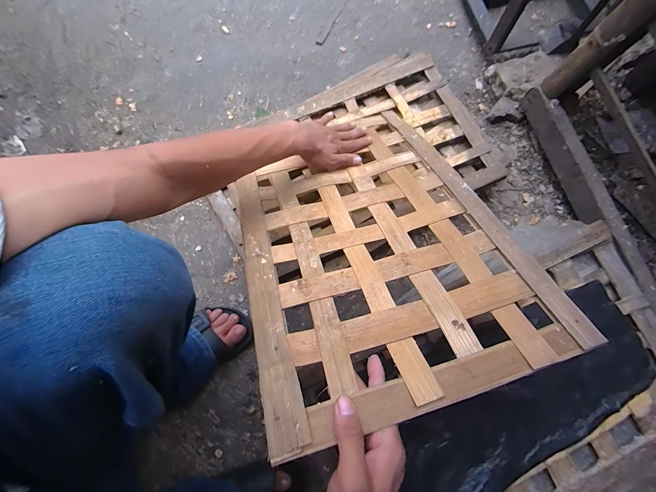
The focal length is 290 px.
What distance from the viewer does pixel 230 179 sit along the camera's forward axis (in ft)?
1.213

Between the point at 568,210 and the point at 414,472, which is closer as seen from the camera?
the point at 414,472

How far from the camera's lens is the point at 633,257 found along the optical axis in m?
0.553

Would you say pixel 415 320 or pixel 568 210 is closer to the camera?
pixel 415 320

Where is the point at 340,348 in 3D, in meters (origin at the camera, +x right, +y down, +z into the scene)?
(0.014, 0.108, 0.305)

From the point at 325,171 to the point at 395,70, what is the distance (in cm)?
33.6

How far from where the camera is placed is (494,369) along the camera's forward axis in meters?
0.286

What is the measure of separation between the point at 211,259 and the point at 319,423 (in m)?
0.437

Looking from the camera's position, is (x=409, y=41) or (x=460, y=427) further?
(x=409, y=41)

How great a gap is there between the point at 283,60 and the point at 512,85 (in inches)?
21.53

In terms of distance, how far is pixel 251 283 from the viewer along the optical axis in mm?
357

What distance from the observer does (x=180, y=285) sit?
0.210 metres

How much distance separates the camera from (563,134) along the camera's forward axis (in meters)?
0.592

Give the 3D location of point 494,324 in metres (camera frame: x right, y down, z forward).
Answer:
(0.253, 0.119, 0.437)

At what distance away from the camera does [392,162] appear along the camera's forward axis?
52.5cm

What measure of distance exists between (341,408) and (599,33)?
0.709 meters

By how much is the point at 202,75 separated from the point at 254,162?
487mm

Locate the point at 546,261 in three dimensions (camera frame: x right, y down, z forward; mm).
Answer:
(349, 24, 461)

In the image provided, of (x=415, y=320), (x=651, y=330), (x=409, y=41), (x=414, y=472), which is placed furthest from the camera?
(x=409, y=41)

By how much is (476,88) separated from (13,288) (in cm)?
88.4

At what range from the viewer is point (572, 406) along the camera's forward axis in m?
0.428

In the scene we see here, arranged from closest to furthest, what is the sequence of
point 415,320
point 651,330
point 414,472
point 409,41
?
point 415,320
point 414,472
point 651,330
point 409,41

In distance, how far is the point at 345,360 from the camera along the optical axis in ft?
0.971
